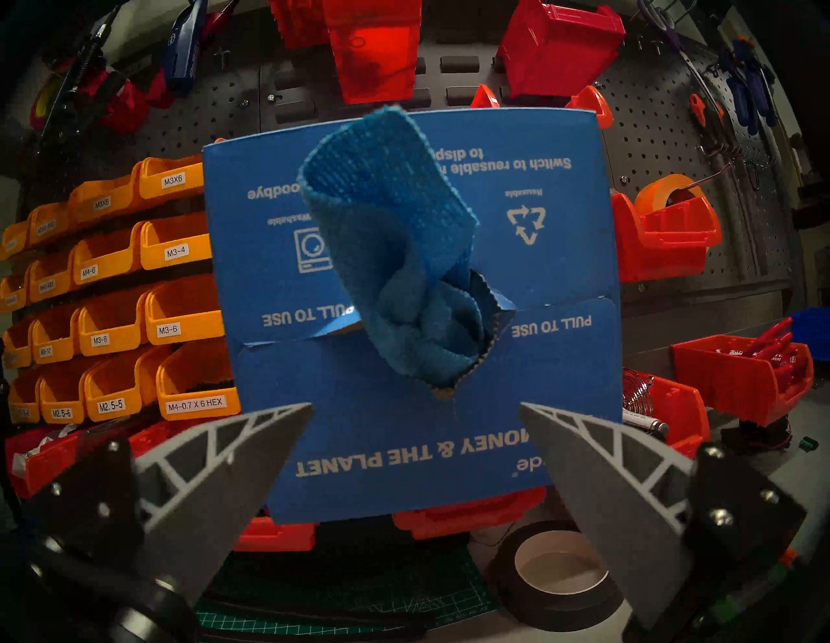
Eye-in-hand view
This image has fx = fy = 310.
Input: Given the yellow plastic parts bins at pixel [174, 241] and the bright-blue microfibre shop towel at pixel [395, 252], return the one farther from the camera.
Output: the yellow plastic parts bins
